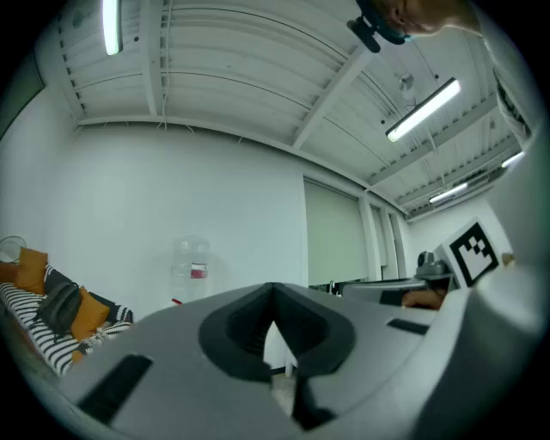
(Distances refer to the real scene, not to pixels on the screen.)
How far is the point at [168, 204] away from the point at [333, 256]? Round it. 2.1 m
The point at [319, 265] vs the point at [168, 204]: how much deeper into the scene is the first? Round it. 0.6 m
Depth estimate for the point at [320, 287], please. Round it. 1.5 m
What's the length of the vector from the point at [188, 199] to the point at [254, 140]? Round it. 1.2 m
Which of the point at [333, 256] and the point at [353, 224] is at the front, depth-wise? The point at [333, 256]
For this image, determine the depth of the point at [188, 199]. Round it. 1.1 m
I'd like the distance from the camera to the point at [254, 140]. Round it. 1.7 m
